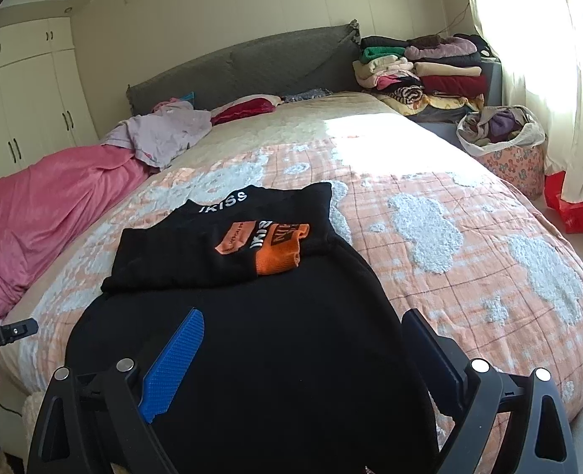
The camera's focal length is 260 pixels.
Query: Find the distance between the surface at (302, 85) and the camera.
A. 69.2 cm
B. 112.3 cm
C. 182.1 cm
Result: C
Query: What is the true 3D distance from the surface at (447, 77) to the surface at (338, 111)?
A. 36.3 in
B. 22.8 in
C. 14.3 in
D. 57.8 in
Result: A
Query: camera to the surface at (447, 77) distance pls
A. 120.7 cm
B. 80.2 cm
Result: A
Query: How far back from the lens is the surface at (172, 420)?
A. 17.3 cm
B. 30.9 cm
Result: A
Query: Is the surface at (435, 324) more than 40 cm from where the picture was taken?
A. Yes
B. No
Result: B
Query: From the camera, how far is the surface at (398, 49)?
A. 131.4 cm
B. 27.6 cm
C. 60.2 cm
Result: A
